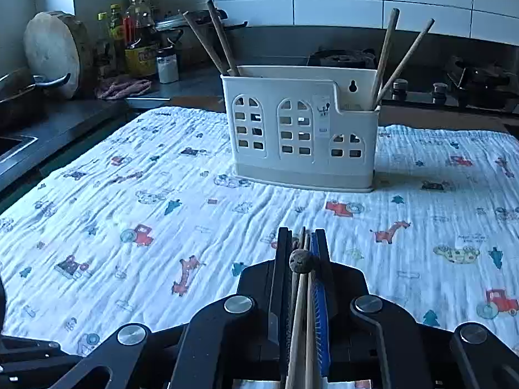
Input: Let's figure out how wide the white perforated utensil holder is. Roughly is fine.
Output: 186 mm
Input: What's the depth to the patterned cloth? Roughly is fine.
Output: 361 mm
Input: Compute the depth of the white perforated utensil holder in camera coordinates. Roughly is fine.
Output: 404 mm
